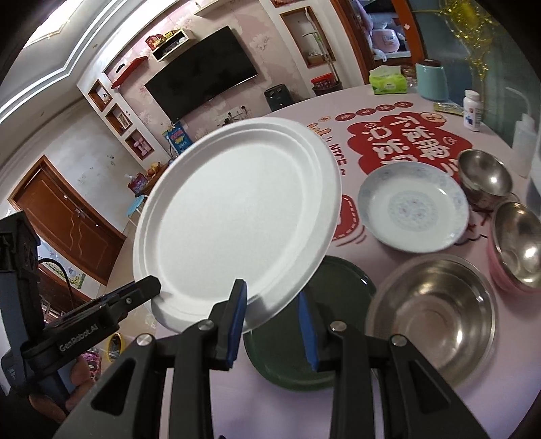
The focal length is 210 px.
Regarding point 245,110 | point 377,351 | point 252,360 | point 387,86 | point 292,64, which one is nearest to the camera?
point 377,351

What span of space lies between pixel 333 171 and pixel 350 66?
1940 millimetres

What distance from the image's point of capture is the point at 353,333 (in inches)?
2.77

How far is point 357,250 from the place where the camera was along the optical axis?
0.869 feet

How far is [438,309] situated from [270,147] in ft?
0.835

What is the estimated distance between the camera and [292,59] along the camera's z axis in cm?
142.8

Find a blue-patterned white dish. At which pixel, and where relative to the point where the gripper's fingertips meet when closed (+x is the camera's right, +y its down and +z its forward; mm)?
(414, 209), offset (207, -69, 119)

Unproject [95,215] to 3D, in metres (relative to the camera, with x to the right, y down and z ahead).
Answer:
(-2.761, -0.267, 2.377)

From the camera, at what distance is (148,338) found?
0.211ft

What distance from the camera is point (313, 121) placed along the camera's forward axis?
0.563 meters

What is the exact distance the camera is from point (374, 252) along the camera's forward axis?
0.251m

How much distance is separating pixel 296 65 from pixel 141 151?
83.72 inches

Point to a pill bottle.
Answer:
[471,110]

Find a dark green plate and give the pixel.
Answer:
(282, 349)

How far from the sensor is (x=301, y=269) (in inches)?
4.65

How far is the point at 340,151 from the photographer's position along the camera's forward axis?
0.413 metres

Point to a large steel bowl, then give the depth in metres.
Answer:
[432, 317], 0.163 metres

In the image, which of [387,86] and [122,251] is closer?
[387,86]

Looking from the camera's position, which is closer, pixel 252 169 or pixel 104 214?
pixel 252 169

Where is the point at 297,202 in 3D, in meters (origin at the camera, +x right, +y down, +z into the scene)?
(0.020, -0.023, 0.155)

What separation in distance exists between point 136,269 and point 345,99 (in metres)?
0.766
